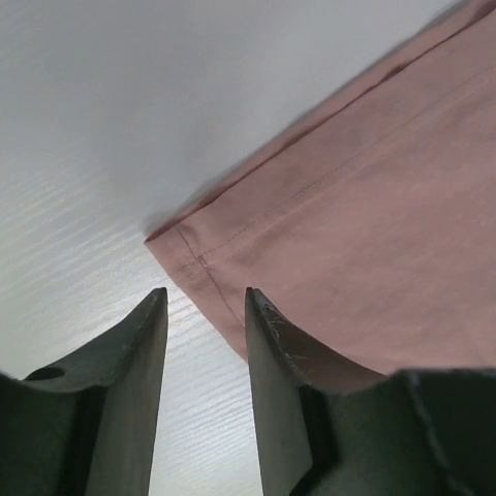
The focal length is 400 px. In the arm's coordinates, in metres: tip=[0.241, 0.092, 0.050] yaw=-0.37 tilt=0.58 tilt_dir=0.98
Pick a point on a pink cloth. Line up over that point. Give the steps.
Pink cloth: pixel (382, 221)
Where the gripper would land: (191, 259)
Error right in the picture ≈ 0.094 m
Error up in the picture ≈ 0.015 m
Picture right, in the arm's axes = (cos(yaw), sin(yaw)) = (cos(-0.37), sin(-0.37)) = (0.932, -0.362)
Picture up, in the arm's axes = (-sin(yaw), cos(yaw)) = (0.362, 0.932)
Move = error right * picture right + error up * picture up = 0.094 * (0.932, -0.362) + 0.015 * (0.362, 0.932) = (0.093, -0.020) m
Goal = tip + move = (0.241, 0.092) + (0.093, -0.020) = (0.334, 0.072) m
Length of the move = sqrt(0.093^2 + (-0.020)^2) = 0.095 m
Already lined up (within 0.02 m)? 0.095 >= 0.02, so no
